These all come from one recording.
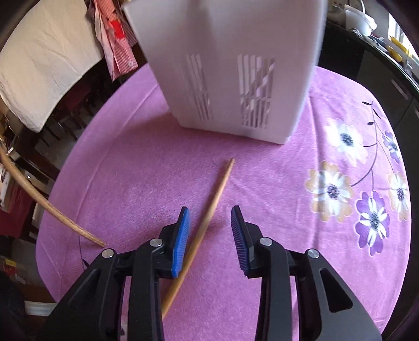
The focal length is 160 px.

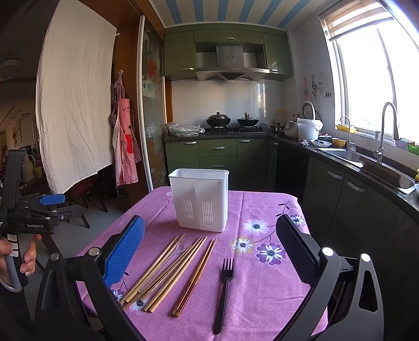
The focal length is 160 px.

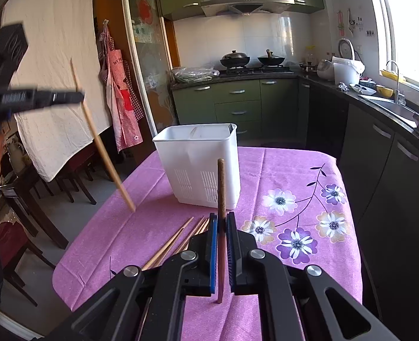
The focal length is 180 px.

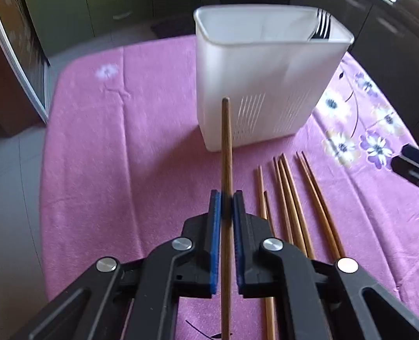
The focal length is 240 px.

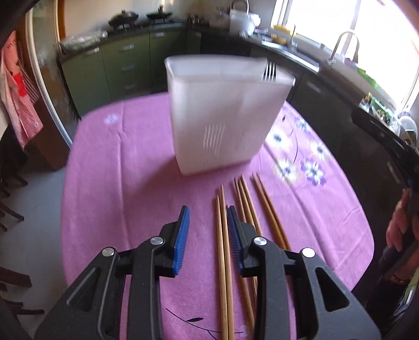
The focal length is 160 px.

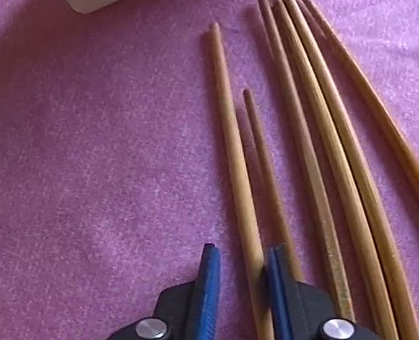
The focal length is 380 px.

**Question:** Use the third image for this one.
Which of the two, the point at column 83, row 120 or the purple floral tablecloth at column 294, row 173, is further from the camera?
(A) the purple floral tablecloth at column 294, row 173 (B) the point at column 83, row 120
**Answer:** B

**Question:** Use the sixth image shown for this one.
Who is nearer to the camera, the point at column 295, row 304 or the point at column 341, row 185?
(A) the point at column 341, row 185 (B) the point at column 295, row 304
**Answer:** B

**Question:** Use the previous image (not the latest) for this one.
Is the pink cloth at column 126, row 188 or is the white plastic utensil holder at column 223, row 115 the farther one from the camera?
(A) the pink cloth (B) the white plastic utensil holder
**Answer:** A

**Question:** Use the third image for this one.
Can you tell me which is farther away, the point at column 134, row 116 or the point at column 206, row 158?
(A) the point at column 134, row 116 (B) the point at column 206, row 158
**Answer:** A

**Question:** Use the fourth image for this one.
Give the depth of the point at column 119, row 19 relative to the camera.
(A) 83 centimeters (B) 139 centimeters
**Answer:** B

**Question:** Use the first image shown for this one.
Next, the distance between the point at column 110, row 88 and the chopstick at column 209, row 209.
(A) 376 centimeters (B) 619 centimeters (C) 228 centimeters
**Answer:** C

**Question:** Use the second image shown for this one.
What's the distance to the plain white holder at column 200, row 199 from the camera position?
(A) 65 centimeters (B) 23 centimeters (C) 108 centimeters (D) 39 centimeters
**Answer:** D

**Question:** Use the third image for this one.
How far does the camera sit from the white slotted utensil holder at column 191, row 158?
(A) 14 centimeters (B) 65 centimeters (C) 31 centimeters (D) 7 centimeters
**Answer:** C

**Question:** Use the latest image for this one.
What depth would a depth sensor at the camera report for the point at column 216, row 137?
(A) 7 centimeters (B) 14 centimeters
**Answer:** B

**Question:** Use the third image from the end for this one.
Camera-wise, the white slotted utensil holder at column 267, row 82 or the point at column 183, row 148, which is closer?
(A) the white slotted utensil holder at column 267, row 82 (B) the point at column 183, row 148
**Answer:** A

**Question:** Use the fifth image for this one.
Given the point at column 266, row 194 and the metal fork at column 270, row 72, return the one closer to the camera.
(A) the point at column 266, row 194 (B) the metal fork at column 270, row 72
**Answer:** B

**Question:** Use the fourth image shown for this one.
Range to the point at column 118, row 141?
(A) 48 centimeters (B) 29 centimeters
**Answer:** B

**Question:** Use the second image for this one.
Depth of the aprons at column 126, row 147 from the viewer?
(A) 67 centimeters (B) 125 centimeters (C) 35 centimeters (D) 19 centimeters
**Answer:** B

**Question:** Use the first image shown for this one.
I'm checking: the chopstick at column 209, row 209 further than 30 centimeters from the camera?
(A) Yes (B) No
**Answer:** B

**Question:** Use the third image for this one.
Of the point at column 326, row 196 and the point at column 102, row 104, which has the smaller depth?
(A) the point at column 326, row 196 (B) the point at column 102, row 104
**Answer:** A

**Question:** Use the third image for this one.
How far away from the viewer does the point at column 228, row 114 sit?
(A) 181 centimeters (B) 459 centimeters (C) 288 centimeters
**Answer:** A

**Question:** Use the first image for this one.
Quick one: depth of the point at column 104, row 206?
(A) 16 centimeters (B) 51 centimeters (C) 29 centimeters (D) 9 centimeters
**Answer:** A

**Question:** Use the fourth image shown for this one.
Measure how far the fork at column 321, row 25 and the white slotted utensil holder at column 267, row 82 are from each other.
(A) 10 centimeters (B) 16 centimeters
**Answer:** A

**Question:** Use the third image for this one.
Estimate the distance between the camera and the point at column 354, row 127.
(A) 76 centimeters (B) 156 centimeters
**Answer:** A

